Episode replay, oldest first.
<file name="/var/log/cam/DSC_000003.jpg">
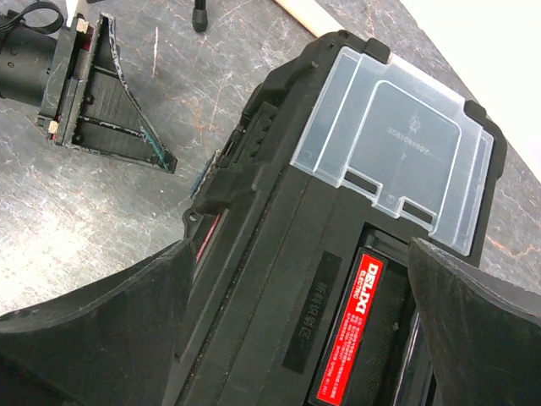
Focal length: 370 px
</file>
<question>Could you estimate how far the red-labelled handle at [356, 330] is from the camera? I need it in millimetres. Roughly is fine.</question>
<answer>209</answer>
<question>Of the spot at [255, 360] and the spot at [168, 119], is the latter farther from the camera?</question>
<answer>yes</answer>
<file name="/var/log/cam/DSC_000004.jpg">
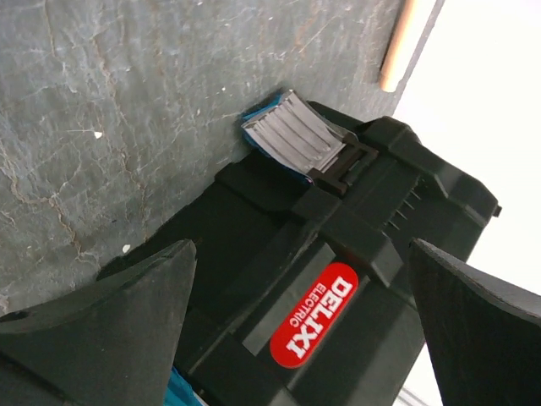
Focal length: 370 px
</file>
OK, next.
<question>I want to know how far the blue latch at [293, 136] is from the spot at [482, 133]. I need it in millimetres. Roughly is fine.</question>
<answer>459</answer>
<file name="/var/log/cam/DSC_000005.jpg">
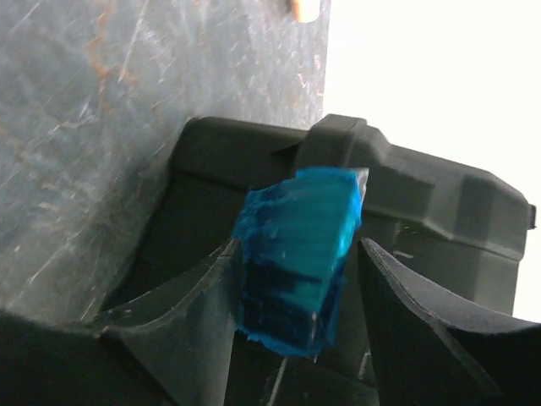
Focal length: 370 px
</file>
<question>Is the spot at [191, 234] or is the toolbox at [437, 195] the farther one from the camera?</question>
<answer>spot at [191, 234]</answer>
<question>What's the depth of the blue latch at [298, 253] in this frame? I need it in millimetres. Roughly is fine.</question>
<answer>127</answer>
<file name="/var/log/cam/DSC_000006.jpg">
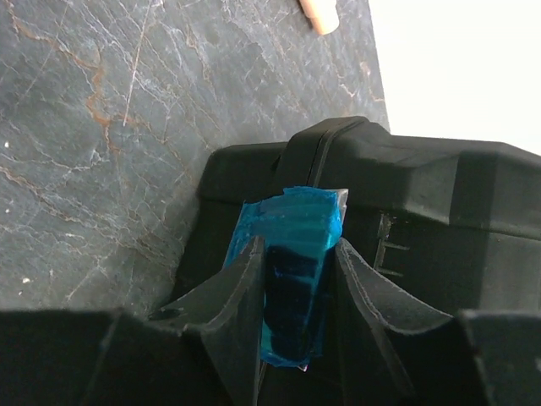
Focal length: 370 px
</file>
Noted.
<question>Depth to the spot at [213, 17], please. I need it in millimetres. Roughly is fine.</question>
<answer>259</answer>
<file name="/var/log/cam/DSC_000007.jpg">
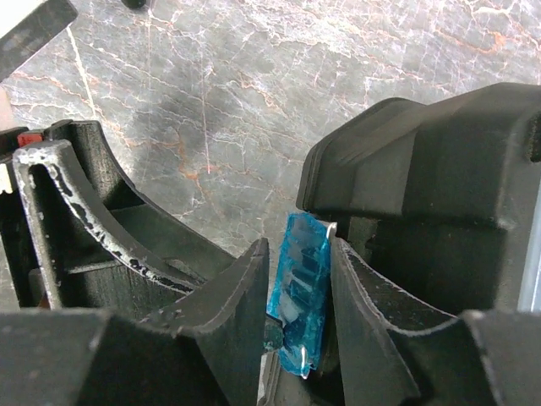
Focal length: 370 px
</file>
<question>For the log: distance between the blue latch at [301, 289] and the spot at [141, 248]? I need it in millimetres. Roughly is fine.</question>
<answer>71</answer>
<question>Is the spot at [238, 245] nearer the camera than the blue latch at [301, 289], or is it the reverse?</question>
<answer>blue latch at [301, 289]</answer>
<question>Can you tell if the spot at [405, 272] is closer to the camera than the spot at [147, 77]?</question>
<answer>yes</answer>
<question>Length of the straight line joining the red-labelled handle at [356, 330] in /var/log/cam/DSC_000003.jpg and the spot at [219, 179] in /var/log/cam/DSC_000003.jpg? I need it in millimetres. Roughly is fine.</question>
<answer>138</answer>
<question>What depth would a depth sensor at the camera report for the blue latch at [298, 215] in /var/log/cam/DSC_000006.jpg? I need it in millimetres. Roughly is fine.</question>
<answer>144</answer>
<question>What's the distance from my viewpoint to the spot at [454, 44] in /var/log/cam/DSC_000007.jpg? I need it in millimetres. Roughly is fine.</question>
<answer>314</answer>
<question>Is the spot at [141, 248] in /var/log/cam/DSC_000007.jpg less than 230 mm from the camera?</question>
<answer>yes</answer>
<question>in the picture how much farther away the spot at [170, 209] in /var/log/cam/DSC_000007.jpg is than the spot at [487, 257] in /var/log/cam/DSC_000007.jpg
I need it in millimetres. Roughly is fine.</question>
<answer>174</answer>
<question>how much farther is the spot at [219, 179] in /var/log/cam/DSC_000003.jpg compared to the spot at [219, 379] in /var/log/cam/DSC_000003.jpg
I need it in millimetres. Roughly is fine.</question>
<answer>81</answer>
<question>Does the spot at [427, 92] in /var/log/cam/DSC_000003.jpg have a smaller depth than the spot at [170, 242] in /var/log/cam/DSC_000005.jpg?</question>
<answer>no</answer>
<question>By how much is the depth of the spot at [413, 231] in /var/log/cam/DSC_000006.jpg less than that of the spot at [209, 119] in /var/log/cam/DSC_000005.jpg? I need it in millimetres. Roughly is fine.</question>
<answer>89</answer>
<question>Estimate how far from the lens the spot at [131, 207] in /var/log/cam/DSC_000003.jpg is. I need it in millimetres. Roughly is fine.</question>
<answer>396</answer>
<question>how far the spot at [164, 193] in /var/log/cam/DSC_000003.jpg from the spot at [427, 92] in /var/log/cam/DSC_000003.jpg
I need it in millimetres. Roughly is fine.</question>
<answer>282</answer>
